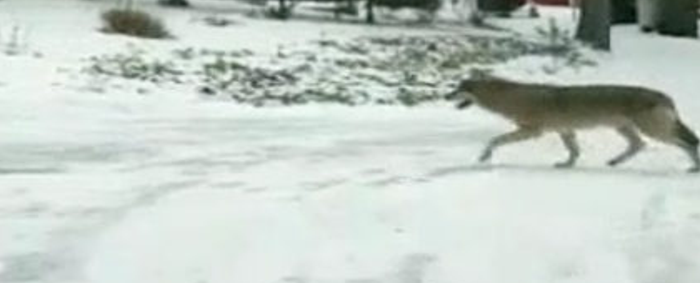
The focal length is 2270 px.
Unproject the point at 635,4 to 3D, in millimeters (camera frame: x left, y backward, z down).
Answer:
(-2348, -18551, -1130)

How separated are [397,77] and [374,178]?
16.7 feet

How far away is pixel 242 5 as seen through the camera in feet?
62.3

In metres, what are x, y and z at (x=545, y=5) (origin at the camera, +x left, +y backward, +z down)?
(-1.65, -19.06, -1.14)

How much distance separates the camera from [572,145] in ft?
30.0

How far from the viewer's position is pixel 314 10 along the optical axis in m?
19.0

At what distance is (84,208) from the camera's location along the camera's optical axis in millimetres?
7401

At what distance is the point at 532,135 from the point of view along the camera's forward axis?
9.14m

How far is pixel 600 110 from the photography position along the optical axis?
29.7 ft

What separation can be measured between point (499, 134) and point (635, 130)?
1.26 meters

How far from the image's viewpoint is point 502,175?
28.2 feet

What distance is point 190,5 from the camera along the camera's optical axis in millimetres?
18135

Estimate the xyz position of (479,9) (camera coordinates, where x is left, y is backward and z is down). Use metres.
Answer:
(-1.04, -18.37, -1.07)

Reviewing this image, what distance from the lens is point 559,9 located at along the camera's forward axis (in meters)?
18.6

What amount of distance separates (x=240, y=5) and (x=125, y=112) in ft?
23.6
